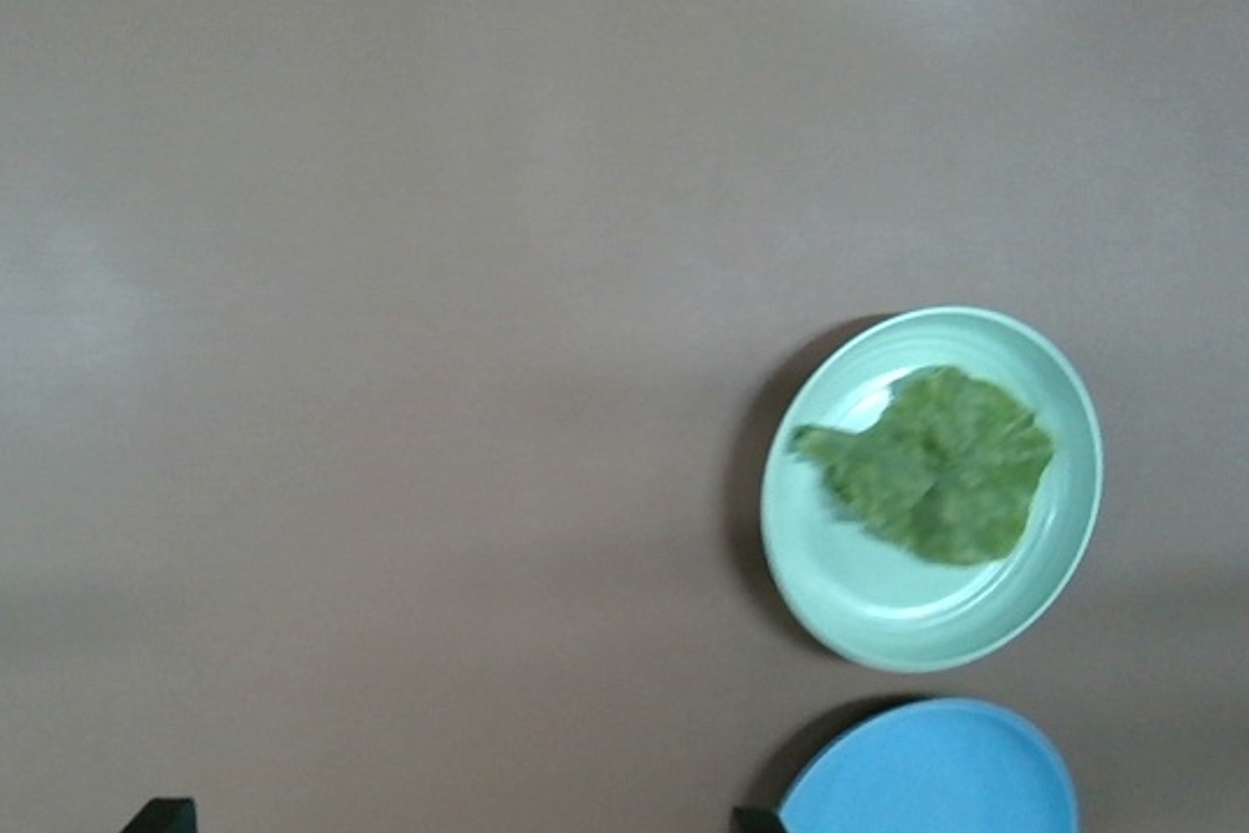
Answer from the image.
Measure the width of the mint green plate from the image. Tell me briefly.
Best guess: 20.0 centimetres.

Find the depth of the mint green plate. Answer in a sentence.
It's roughly 50.2 centimetres from the lens.

